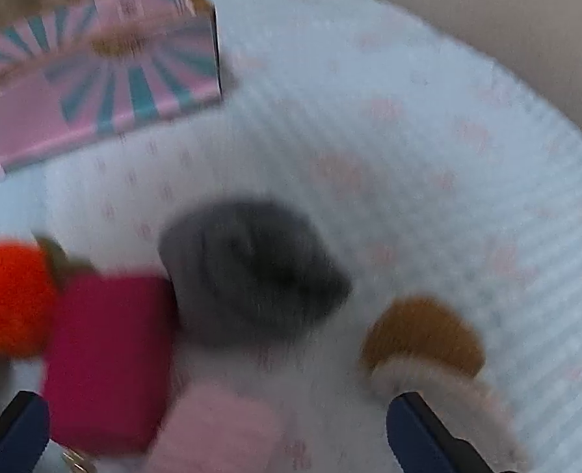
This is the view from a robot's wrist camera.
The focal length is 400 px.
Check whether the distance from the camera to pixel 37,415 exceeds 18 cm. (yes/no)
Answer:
no
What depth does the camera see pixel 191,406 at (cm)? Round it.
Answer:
The camera is 16 cm from pixel 191,406.
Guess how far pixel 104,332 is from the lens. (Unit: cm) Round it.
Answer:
Depth: 19 cm.
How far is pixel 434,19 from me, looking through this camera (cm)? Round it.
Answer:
I'd estimate 73 cm.
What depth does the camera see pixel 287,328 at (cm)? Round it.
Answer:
Roughly 20 cm from the viewpoint.
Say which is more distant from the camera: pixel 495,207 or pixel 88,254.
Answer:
Pixel 495,207 is the more distant one.
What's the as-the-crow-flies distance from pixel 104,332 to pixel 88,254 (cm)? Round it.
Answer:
My estimate is 10 cm.
